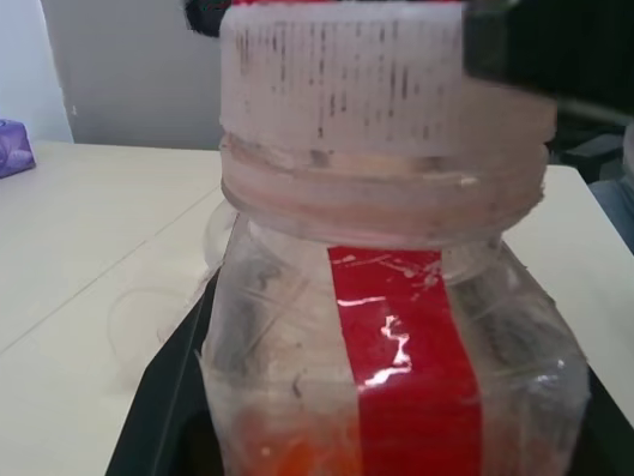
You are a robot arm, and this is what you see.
Query: Find the distance between the point at 1,185 and the point at 79,299. Measure in m.
Result: 0.336
Query: What's nearer the camera in this picture, the point at 125,369 or the point at 79,299?
Result: point at 125,369
Query: Depth to the point at 0,386, please. Measure in m.
Result: 0.259
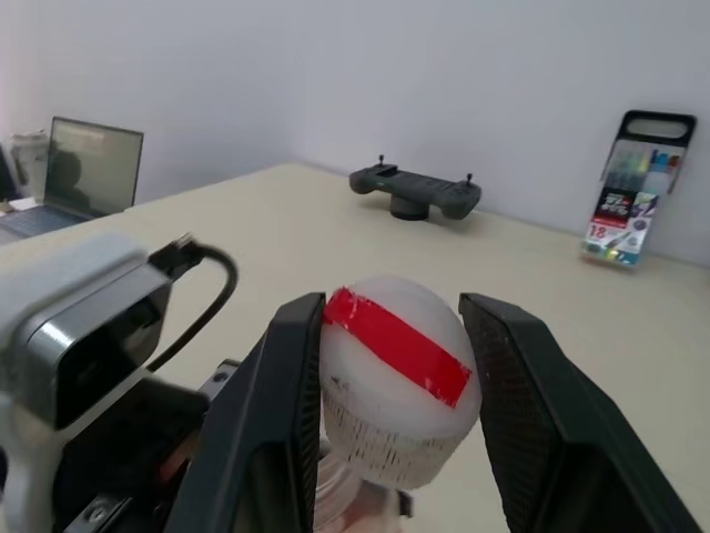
Query: Find the distance between the point at 363,438 and the point at 688,106. Measure in m.
Result: 0.659
Query: What's nearer the camera in this picture, the point at 649,247 or the point at 403,293?
Result: point at 403,293
Query: Depth to the point at 363,438, please. Measure in m.
Result: 0.081
